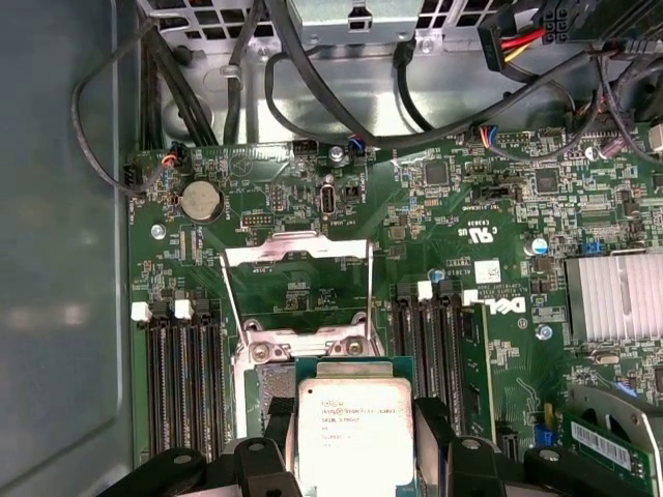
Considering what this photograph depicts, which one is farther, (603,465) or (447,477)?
(603,465)

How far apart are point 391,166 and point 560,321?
118 millimetres

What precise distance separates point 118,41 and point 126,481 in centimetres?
21.5

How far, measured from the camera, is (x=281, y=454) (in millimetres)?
108

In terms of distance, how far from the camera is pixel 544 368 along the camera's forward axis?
20.6 cm

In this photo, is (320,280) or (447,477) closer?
(447,477)

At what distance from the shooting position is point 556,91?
0.689 feet

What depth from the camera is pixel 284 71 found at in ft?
0.761

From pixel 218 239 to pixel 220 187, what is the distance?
1.07 inches

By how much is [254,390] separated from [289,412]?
0.252 feet

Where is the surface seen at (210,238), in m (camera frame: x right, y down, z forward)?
(-0.062, -0.008, 0.211)

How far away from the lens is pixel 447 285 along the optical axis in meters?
0.191

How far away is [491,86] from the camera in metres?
0.231

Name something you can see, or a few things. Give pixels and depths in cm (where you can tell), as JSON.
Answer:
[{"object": "finned heatsink", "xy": [615, 295], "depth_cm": 19.7}, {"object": "cpu cover", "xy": [278, 250]}]

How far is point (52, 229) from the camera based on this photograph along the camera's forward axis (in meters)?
0.158

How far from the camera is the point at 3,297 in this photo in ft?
0.434

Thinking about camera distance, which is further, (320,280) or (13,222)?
(320,280)

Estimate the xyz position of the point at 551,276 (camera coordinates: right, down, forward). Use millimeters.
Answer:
(113, 12, 208)
